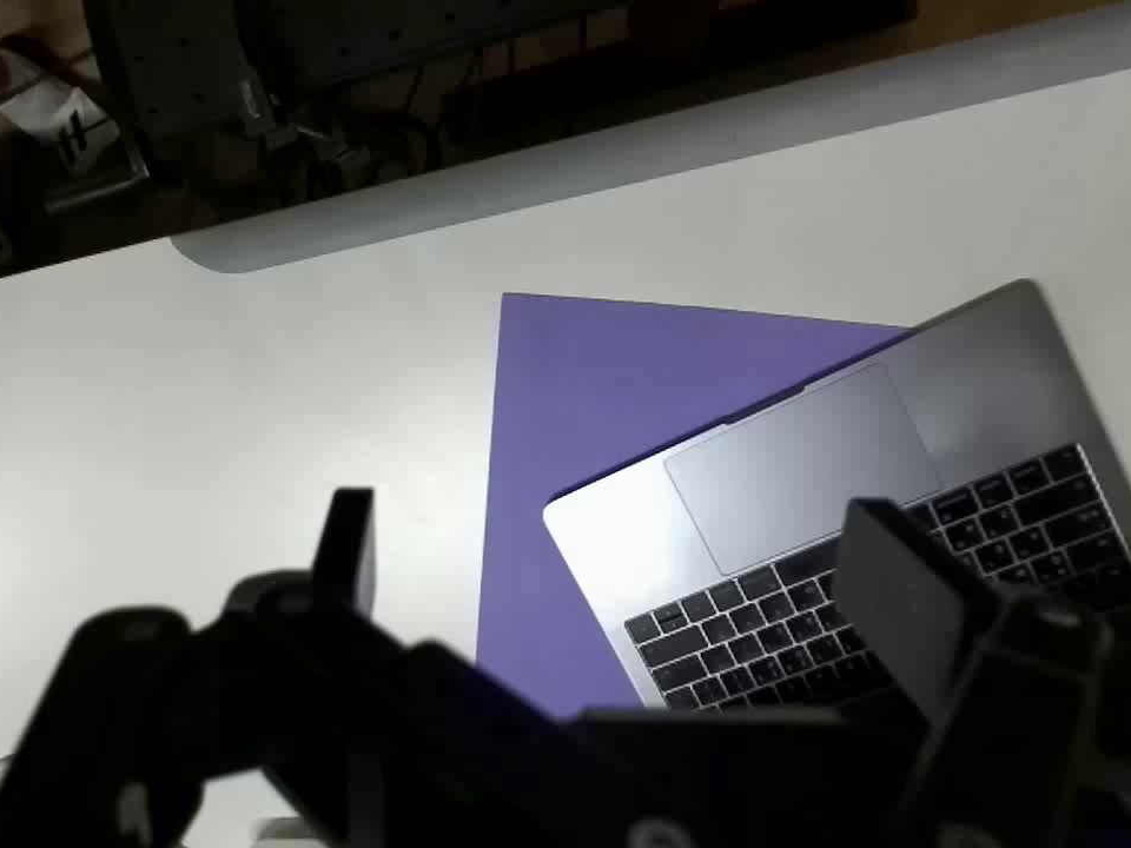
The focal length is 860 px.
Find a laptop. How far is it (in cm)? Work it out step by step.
Position in the image: (945, 425)
Edge pixels: (623, 667), (1107, 439)
Size in the image = √((1107 - 623)² + (667 - 439)²) = 535 px
Actual size ≈ 30.6 cm
Distance from the camera = focal length · actual size / size in the image = 860 · 30.6 / 535 = 49.2 cm
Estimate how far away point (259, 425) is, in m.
0.599
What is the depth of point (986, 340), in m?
0.481
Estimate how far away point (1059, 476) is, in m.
0.487
